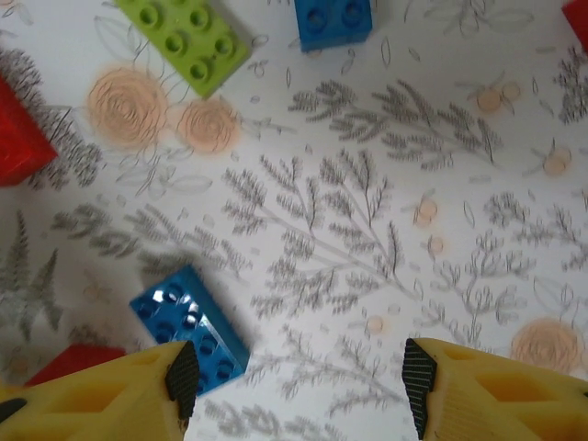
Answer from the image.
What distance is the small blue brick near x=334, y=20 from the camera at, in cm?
The depth is 15.3 centimeters.
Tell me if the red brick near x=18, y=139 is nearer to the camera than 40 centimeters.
yes
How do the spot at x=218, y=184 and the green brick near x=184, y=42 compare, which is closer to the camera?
Pretty sure it's the green brick near x=184, y=42.
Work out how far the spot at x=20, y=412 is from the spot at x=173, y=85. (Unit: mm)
The distance is about 154 millimeters.
